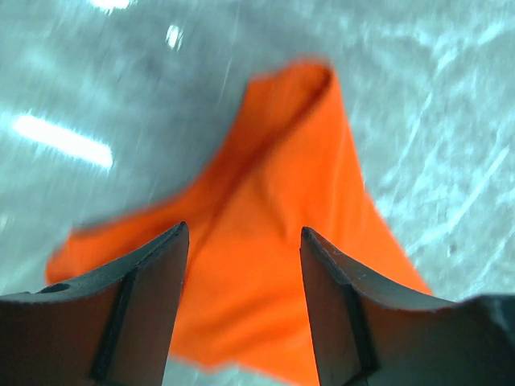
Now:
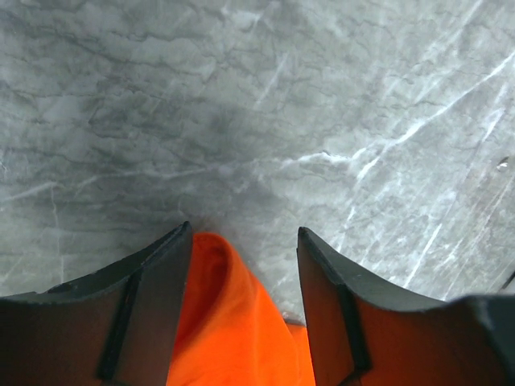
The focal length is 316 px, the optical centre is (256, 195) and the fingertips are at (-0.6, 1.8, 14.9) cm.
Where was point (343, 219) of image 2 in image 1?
[420, 103]
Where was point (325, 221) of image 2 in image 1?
[406, 102]
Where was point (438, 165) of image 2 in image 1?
[511, 80]
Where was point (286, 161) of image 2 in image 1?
[385, 31]
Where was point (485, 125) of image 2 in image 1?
out of view
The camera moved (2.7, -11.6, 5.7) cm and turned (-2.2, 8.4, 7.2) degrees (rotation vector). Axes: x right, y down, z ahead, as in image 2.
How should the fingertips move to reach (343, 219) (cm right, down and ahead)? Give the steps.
In image 1: (420, 103)
Lens distortion: small
With the camera's turn undone = (420, 103) rotated by (2.2, -8.4, -7.2) degrees = (354, 79)
Parallax in y = 79 - 219 = -140 px
Pixels from centre = 79 - 195 = -116 px
Depth = (focal length * move down - pixels from centre * move ahead) / parallax = (316 * (-11.6) - (-116) * 5.7) / (-140) = (-3665.6 - (-661.2)) / (-140) = -3004.4 / (-140) = 21.5 cm
Right of the camera = (x - centre x) * depth / focal length = (343 - 256) * 21.5 / 316 = 5.9 cm
Down from the camera = (y - centre y) * depth / focal length = (219 - 195) * 21.5 / 316 = 1.6 cm
From the fingertips = (right, down, depth) - fingertips = (5.9, 1.6, 21.5) - (-0.6, 1.8, 14.9) = (6.5, -0.2, 6.6) cm
Would the fingertips close on that exact spot? no
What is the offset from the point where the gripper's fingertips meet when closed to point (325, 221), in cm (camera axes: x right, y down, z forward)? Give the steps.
In image 1: (406, 102)
Lens distortion: small
With the camera's turn undone = (406, 102) rotated by (2.2, -8.4, -7.2) degrees = (341, 79)
Parallax in y = 79 - 221 = -142 px
Pixels from centre = 79 - 195 = -116 px
Depth = (focal length * move down - pixels from centre * move ahead) / parallax = (316 * (-11.6) - (-116) * 5.7) / (-142) = (-3665.6 - (-661.2)) / (-142) = -3004.4 / (-142) = 21.2 cm
Right of the camera = (x - centre x) * depth / focal length = (325 - 256) * 21.2 / 316 = 4.6 cm
Down from the camera = (y - centre y) * depth / focal length = (221 - 195) * 21.2 / 316 = 1.7 cm
From the fingertips = (right, down, depth) - fingertips = (4.6, 1.7, 21.2) - (-0.6, 1.8, 14.9) = (5.2, -0.1, 6.3) cm
Would the fingertips close on that exact spot? no
